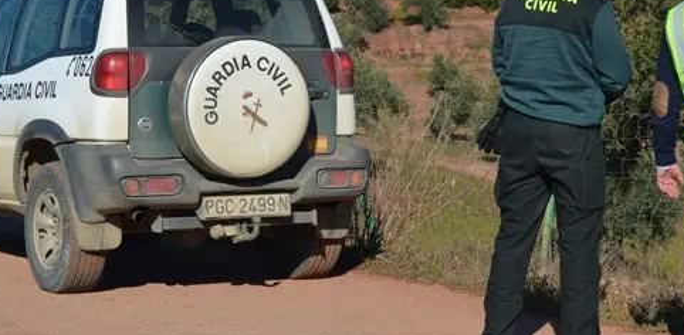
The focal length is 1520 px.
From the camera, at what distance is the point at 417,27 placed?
5303 cm

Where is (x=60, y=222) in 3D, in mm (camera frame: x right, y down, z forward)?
(-1689, 327, 9183)

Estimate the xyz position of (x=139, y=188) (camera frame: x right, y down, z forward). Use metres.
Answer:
(-1.14, 0.12, 8.63)

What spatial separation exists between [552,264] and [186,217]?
2.28 m

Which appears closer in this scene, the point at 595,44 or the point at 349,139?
the point at 595,44

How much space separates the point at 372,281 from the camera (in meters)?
9.86

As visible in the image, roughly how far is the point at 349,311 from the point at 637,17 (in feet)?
16.8

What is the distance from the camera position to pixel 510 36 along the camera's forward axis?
6816 mm

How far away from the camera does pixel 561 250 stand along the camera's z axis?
22.6ft

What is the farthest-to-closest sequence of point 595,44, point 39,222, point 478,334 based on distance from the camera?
point 39,222
point 478,334
point 595,44

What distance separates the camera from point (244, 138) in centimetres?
865

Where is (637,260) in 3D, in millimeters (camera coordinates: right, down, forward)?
(1920, 604, 9826)

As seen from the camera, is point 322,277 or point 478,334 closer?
point 478,334

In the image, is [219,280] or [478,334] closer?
[478,334]

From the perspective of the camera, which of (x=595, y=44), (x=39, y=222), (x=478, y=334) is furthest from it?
(x=39, y=222)

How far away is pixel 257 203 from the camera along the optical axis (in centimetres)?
895

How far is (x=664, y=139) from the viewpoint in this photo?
668cm

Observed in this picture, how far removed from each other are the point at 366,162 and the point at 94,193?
1706mm

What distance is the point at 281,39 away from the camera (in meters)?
9.38

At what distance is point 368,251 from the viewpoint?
419 inches

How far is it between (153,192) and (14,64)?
1.92 m

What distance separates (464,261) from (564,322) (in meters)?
3.14

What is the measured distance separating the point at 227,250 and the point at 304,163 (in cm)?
229
